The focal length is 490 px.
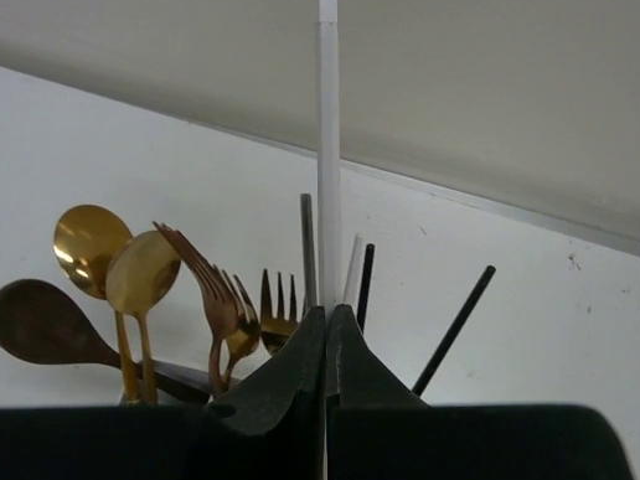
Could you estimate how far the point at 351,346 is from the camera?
0.11 meters

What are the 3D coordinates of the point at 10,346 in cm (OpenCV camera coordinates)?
(-12.5, 4.3, 20.3)

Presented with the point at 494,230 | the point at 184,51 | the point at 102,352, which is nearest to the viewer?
the point at 102,352

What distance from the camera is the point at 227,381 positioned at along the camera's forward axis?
236 millimetres

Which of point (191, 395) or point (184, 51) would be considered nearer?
point (191, 395)

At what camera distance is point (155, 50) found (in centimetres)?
36.2

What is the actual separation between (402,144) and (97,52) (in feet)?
0.80

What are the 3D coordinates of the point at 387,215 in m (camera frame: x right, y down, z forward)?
(0.055, -0.020, 0.396)

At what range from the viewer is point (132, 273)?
228 mm

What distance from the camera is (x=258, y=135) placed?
0.43 metres

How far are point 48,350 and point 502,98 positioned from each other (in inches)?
11.74

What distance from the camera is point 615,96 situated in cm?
29.7

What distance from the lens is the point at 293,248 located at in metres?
0.37

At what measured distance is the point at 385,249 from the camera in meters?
0.38

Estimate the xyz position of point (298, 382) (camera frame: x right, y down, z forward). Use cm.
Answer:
(-0.4, 2.6, 8.8)

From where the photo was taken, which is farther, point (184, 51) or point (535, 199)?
point (535, 199)

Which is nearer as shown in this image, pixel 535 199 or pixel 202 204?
pixel 202 204

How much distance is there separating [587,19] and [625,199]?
191 mm

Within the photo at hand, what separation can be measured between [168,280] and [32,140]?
216mm

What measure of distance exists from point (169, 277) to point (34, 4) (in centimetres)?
23.8

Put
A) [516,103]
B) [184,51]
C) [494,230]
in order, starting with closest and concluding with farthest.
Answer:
[516,103] < [184,51] < [494,230]

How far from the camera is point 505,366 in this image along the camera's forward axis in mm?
356

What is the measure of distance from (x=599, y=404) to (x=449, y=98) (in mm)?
254
